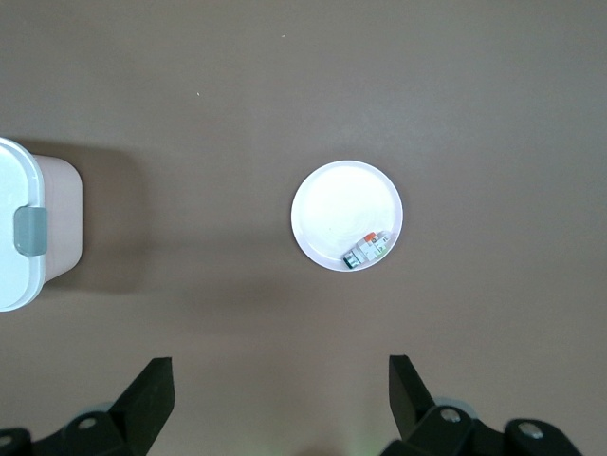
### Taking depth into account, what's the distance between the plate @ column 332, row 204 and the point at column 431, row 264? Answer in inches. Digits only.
7.9

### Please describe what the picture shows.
A round white plate holding a small white item with coloured markings rests on a plain grey-brown surface, with a white lidded container at the left edge and black gripper parts at the bottom.

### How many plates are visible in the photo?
One plate

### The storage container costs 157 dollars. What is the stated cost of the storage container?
157 dollars

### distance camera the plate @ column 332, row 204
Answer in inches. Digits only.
24.4

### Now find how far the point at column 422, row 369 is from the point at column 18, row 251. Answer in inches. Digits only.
25.9

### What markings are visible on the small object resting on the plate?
The small white object bears orange-red and green markings.

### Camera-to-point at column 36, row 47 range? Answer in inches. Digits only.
23.7

